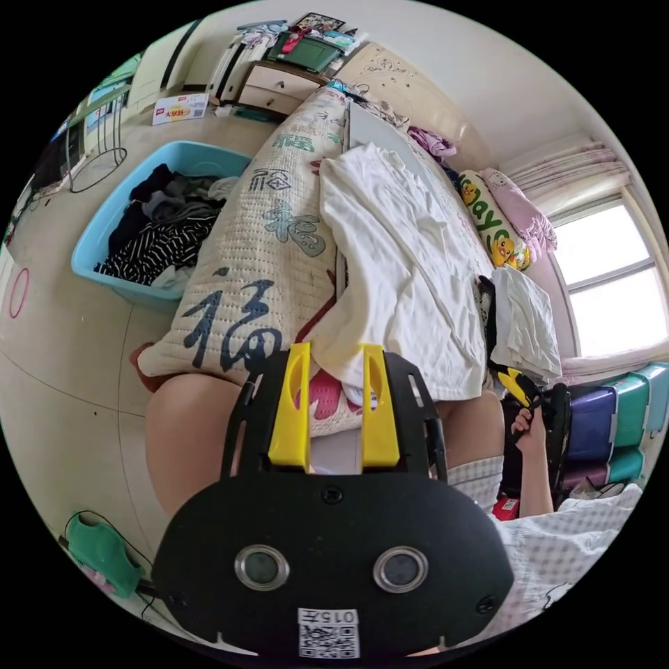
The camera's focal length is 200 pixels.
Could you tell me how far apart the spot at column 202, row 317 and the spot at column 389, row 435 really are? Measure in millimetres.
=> 189
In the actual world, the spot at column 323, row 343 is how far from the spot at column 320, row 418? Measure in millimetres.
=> 96
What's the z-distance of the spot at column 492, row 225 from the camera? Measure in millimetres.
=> 1026
